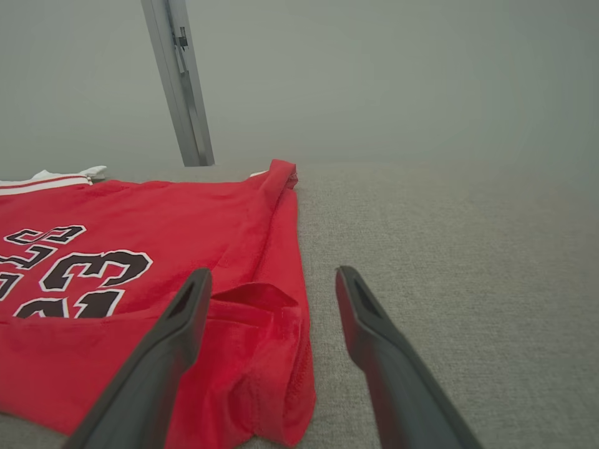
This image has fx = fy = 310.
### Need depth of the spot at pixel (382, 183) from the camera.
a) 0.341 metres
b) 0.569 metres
a

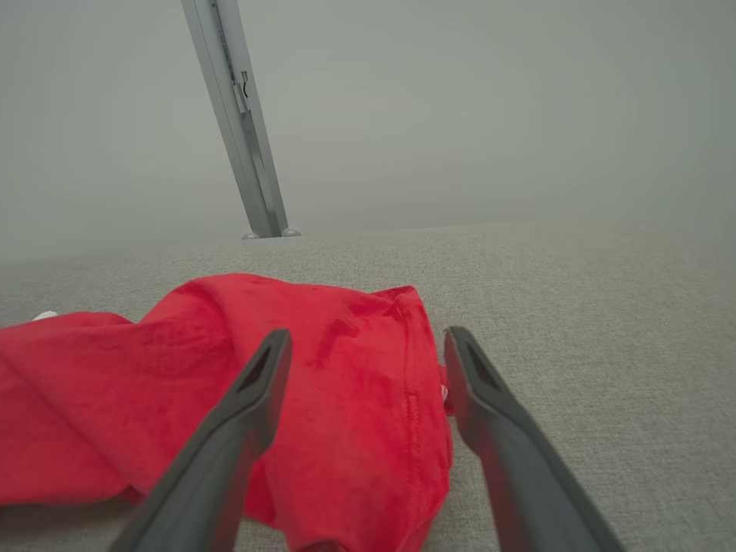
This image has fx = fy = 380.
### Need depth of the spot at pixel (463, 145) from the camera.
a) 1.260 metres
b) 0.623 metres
b

